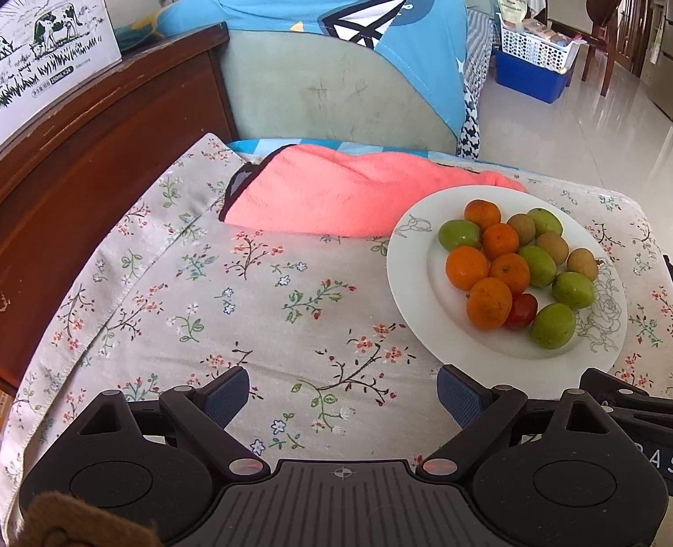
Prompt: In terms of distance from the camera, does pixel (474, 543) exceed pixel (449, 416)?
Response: no

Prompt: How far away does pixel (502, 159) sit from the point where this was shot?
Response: ~0.930 m

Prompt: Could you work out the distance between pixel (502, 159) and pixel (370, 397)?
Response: ~1.003 m

